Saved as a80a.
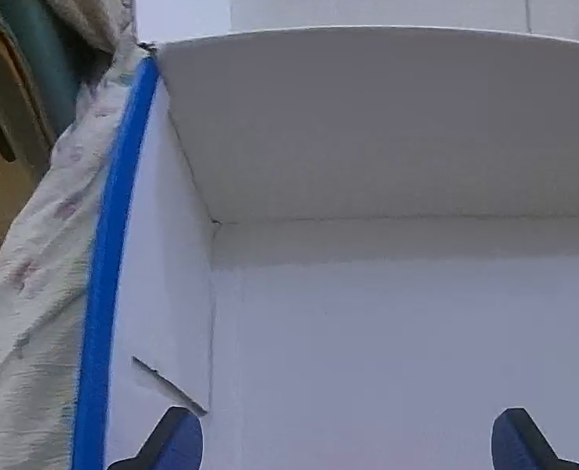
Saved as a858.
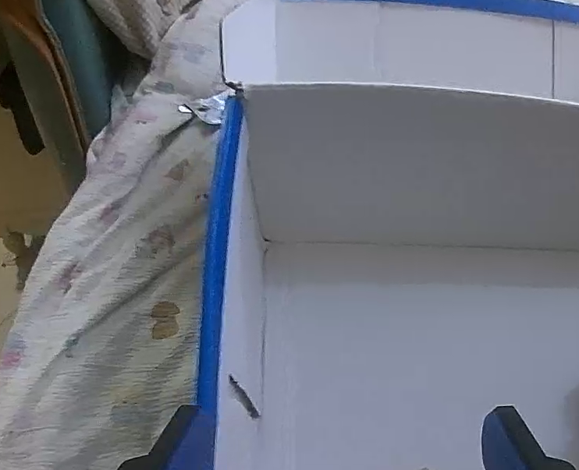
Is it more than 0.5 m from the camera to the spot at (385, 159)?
No.
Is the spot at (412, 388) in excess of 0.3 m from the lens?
No.
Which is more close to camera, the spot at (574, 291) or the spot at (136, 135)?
The spot at (574, 291).
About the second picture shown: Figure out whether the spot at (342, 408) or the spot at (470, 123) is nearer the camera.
The spot at (470, 123).
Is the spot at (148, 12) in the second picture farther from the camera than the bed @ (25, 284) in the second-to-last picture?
Yes.
